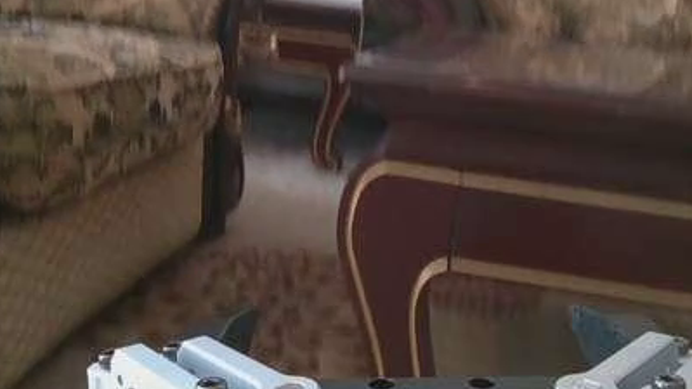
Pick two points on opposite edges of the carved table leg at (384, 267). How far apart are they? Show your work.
Real span ≈ 10.2 cm
Endpoints: (344, 263), (439, 274)
Span in pixels = √((439 - 344)² + (274 - 263)²) = 96 px
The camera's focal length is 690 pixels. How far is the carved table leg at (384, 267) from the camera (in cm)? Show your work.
Depth = focal length · real span / span in pixels = 690 · 10.2 / 96 = 73.3 cm
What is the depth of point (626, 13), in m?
2.04
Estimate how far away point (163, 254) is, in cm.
126.8
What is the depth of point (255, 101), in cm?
281.7
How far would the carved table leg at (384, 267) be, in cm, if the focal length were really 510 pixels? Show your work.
Depth = focal length · real span / span in pixels = 510 · 10.2 / 96 = 54.2 cm
